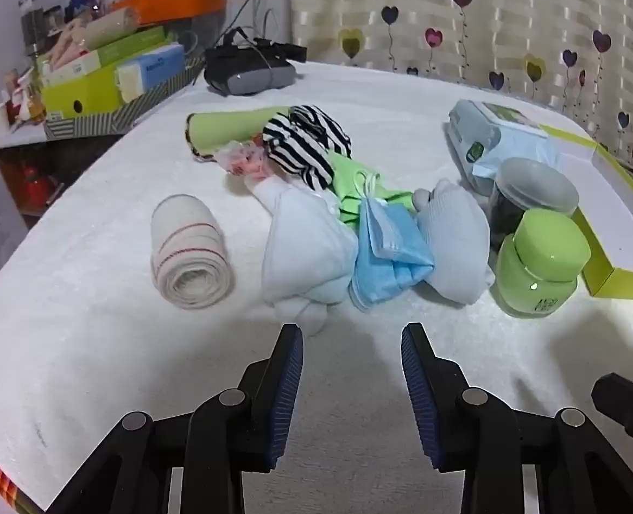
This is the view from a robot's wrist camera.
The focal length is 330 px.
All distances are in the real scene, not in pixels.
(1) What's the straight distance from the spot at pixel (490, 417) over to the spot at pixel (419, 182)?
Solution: roughly 26.6 cm
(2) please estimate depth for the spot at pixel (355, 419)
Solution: roughly 15.5 cm
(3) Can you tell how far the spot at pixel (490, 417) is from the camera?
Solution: roughly 6.5 cm
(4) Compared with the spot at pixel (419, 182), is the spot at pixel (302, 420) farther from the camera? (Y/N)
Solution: N
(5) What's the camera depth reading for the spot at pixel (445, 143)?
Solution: roughly 36.3 cm
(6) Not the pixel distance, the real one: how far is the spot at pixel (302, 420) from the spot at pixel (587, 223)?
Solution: roughly 26.1 cm
